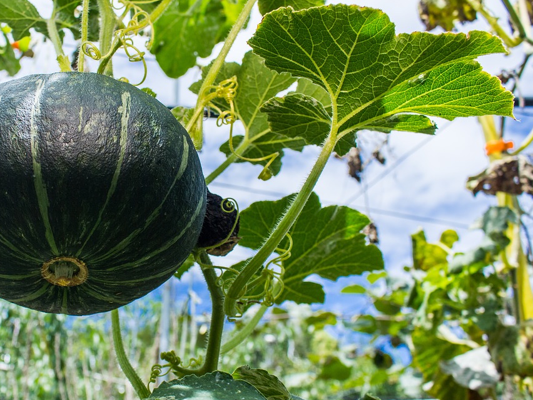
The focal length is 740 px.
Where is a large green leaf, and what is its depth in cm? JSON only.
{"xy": [381, 67], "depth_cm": 51.2}
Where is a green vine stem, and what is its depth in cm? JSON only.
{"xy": [280, 225], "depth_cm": 52.2}
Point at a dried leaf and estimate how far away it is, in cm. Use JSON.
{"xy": [508, 178], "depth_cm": 112.6}
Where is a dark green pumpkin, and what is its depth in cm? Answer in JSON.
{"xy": [65, 193], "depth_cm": 43.9}
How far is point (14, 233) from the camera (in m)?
0.46
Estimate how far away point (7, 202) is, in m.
0.45
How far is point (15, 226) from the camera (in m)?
0.45
